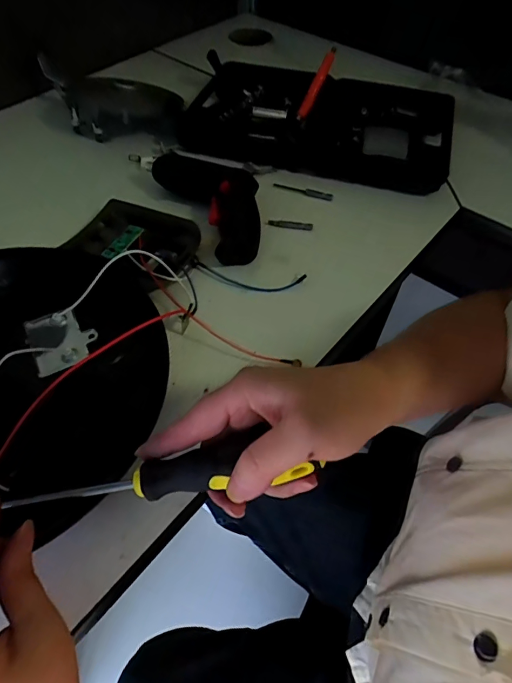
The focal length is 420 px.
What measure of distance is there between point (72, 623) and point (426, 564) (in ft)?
0.701

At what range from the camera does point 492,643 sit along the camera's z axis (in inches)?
7.89

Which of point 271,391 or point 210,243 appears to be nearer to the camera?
point 271,391

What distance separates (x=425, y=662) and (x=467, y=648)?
0.027 m

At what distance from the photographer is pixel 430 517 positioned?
0.874 feet

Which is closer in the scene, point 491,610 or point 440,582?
point 491,610

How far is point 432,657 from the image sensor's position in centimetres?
22.0

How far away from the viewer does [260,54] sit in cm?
70.8

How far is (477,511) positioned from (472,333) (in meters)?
0.126

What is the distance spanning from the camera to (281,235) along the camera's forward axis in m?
0.443

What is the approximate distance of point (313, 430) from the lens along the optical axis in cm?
19.1

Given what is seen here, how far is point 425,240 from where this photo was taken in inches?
17.76

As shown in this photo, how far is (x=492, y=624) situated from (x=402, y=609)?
0.190 ft

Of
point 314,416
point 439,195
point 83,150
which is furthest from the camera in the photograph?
point 83,150

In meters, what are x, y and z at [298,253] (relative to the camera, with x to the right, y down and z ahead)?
(0.044, -0.090, 0.428)

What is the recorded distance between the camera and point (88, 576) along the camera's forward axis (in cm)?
26.1

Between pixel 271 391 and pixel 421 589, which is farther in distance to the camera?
pixel 421 589

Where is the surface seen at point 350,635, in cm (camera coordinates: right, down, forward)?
(8.9, 27.7, 39.3)

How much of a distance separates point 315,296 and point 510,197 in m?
0.352

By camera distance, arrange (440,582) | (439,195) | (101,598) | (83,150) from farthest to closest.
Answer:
(83,150) → (439,195) → (101,598) → (440,582)

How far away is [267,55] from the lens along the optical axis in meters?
0.714

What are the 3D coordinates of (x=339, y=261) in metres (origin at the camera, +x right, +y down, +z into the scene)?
(0.085, -0.081, 0.426)

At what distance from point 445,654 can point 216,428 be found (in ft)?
0.544
